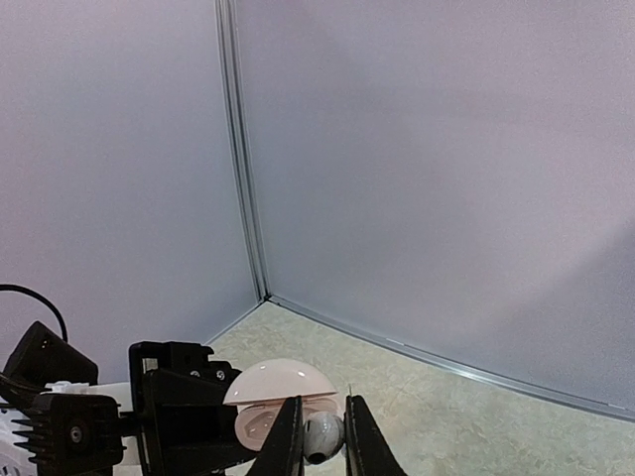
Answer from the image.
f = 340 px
Prompt: Is it the spot at pixel <546, 57> or the whitish earbud at <322, 434> that's farther from the camera?
Response: spot at pixel <546, 57>

Prompt: What's the distance to the spot at pixel <363, 114> from the camera position (cm)? Digits only.
Response: 56

Prompt: Which one's further back, the spot at pixel <318, 429> or the spot at pixel <188, 51>?
Response: spot at pixel <188, 51>

Prompt: is the spot at pixel <143, 200> behind the spot at pixel <57, 423> depth-wise
Response: yes

